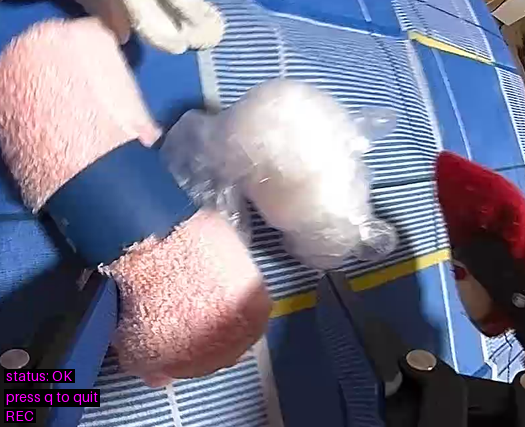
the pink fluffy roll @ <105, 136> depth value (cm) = 11.4
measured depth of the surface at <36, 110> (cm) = 10.6
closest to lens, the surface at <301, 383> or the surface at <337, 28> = surface at <301, 383>
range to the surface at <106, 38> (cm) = 12.5
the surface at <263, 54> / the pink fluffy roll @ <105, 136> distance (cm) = 11.2
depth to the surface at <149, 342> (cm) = 11.1
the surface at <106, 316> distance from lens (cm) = 10.2
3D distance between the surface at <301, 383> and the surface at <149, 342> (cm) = 8.8
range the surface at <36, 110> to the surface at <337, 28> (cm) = 19.3
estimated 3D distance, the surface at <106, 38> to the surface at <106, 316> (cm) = 9.3
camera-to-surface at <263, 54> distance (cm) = 19.7
